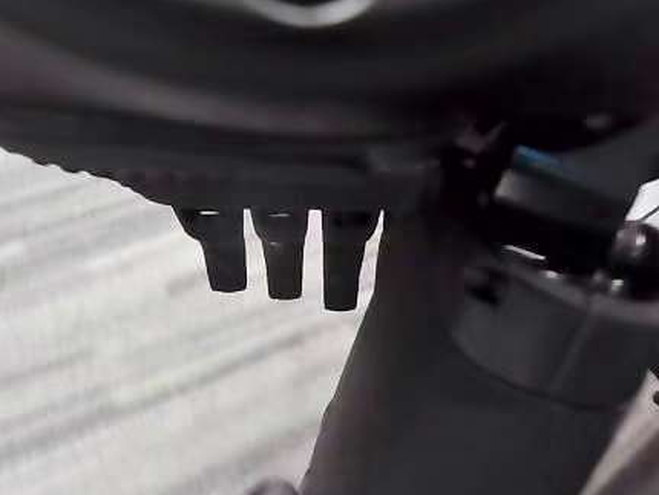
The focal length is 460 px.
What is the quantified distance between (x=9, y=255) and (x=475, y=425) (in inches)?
29.04

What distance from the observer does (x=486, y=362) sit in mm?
68

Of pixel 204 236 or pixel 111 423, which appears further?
pixel 111 423

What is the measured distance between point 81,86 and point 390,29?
0.033 m

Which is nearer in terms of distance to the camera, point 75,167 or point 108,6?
point 108,6

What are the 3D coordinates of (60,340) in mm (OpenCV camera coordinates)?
(-347, 122, 594)

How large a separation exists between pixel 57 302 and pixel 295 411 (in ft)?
1.149

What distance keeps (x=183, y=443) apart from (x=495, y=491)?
21.90 inches

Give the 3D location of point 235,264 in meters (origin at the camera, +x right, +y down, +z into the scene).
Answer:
(-0.028, 0.005, 0.136)

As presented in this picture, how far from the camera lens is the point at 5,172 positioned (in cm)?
72.2

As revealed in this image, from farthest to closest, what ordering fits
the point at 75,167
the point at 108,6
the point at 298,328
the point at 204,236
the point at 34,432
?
the point at 298,328, the point at 34,432, the point at 204,236, the point at 75,167, the point at 108,6

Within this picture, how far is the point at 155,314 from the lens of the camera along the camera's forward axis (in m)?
0.642

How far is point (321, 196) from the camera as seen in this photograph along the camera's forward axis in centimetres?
6.7

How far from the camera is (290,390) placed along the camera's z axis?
0.623 metres

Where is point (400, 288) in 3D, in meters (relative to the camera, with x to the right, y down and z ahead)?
(0.012, 0.007, 0.076)

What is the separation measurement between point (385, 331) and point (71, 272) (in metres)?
0.682

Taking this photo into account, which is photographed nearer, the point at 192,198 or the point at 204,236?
the point at 192,198

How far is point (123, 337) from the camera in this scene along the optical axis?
2.012 ft

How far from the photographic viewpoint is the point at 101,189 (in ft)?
2.447

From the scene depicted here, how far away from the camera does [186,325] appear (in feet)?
2.112

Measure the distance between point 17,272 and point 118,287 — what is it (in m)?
0.129

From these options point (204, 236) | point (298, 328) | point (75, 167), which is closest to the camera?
point (75, 167)

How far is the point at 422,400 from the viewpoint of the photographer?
7.6 cm
